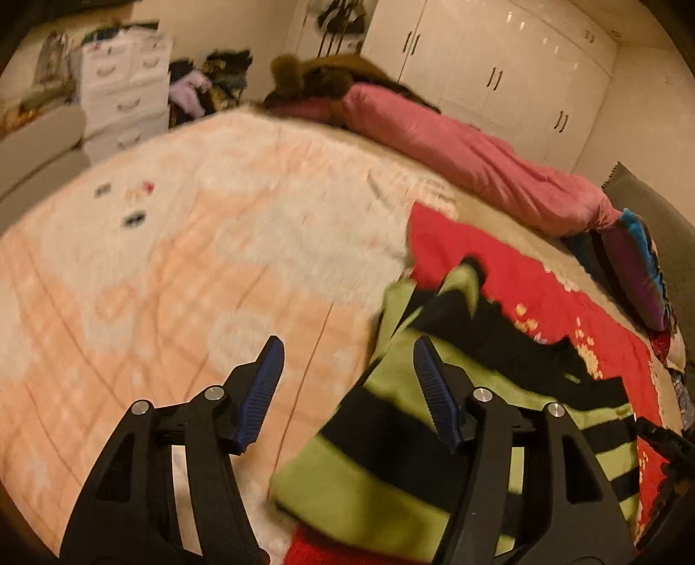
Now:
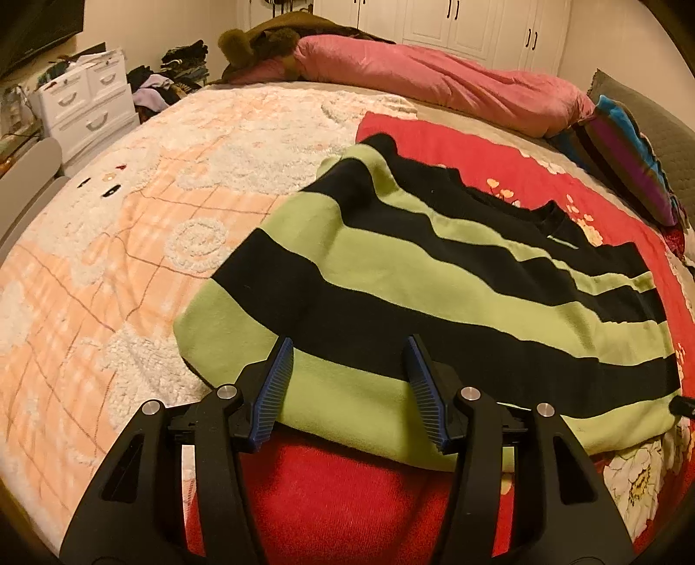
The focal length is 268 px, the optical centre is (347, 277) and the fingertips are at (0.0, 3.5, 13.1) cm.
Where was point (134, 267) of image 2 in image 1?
[168, 355]
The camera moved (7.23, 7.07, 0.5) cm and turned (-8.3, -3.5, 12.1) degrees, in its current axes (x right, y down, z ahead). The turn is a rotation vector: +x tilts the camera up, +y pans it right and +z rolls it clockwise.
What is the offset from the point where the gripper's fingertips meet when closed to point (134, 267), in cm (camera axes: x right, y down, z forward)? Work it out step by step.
Same point in image 1: (168, 355)
Lens distortion: too large to triangulate
Depth by eye ≈ 17.9 cm
Right of the camera ≈ -18.6 cm
Down from the camera ≈ -0.8 cm
Offset = (right, down, depth) − fingertips = (-18.6, -0.8, 17.9) − (0.0, 3.5, 13.1) = (-18.6, -4.3, 4.8) cm
Between the fingers? no
